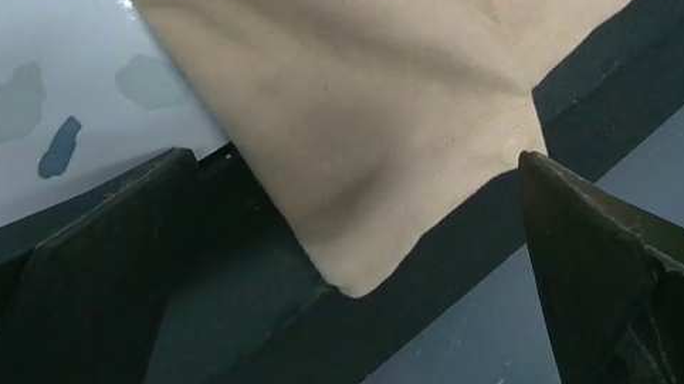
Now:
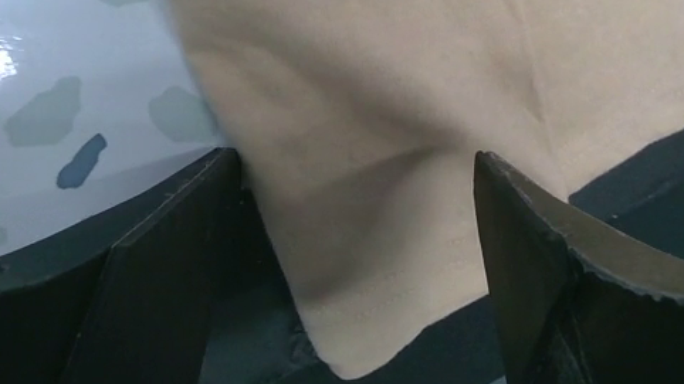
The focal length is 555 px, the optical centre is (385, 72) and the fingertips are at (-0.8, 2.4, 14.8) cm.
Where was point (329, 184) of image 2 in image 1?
[308, 117]
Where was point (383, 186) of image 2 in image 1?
[361, 109]
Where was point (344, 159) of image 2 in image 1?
[319, 90]
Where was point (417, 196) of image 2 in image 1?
[395, 112]
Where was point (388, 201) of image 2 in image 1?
[368, 123]
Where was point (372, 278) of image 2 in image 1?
[365, 199]
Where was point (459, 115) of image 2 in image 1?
[423, 29]
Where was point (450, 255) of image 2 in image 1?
[435, 165]
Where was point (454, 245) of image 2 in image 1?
[438, 155]
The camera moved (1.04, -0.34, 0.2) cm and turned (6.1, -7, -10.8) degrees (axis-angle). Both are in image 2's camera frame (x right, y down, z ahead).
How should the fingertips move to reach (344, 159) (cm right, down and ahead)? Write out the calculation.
Same point in image 1: (319, 90)
Lens distortion: small
Corrected for the turn = (319, 90) rotated by (-6.1, 7, 10.8) degrees = (379, 143)
Shift in x = 379 - 344 = 35 px
Pixels from centre = 379 - 385 = -6 px
Depth = (focal length · move right - pixels from centre · move ahead) / shift = (555 · 1.04 - (-6) · 0.2) / 35 = (577.2 - (-1.2)) / 35 = 578.4 / 35 = 16.5 cm
Right of the camera = (x - centre x) · depth / focal length = (344 - 385) · 16.5 / 555 = -1.2 cm
Down from the camera = (y - centre y) · depth / focal length = (159 - 72) · 16.5 / 555 = 2.6 cm
Offset = (right, down, depth) - fingertips = (-1.2, 2.6, 16.5) - (-0.8, 2.4, 14.8) = (-0.4, 0.2, 1.7) cm
Between the fingers? maybe
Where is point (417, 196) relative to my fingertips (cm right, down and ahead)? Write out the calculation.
Same point in image 1: (395, 112)
Lens distortion: small
Corrected for the turn = (395, 112) rotated by (-6.1, 7, 10.8) degrees = (450, 180)
Shift in x = 450 - 417 = 33 px
Pixels from centre = 450 - 385 = 65 px
Depth = (focal length · move right - pixels from centre · move ahead) / shift = (555 · 1.04 - 65 · 0.2) / 33 = (577.2 - 13) / 33 = 564.2 / 33 = 17.1 cm
Right of the camera = (x - centre x) · depth / focal length = (417 - 385) · 17.1 / 555 = 1.0 cm
Down from the camera = (y - centre y) · depth / focal length = (196 - 72) · 17.1 / 555 = 3.8 cm
Offset = (right, down, depth) - fingertips = (1.0, 3.8, 17.1) - (-0.8, 2.4, 14.8) = (1.8, 1.4, 2.3) cm
Between the fingers? no
